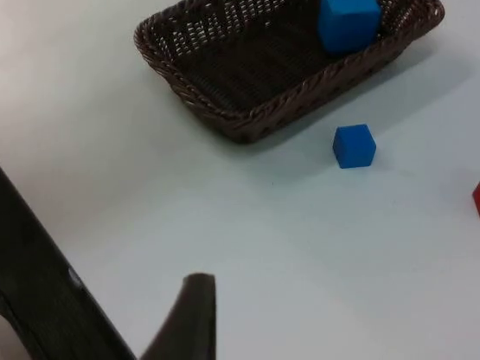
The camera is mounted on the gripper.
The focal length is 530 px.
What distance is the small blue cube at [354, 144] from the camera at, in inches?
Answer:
Roughly 19.5 inches.
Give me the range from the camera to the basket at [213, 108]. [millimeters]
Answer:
Roughly 486 millimeters.
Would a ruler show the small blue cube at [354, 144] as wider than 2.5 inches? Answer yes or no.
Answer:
No.
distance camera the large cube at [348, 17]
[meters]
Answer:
Roughly 0.564 meters.
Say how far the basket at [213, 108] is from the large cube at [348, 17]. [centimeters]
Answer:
Roughly 19.6 centimeters.
